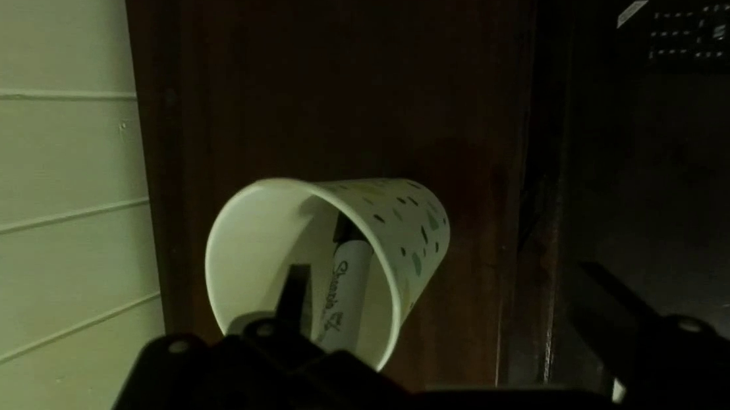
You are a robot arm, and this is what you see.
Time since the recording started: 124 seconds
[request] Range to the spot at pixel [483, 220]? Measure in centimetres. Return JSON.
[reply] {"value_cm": 26}
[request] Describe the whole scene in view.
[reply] A pale cup with a speckled pattern on its outside lies on a dark brown wooden surface, with a white marker inside it. Pale panelling with grooves runs along the left, and a very dark area fills the right. Black gripper parts show along the bottom edge.
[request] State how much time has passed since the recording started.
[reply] 124 seconds
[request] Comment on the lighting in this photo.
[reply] The lighting is dim, leaving much of the right side and the gripper in deep shadow.
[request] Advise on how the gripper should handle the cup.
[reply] Grip it gently so that its thin wall isn't crushed.
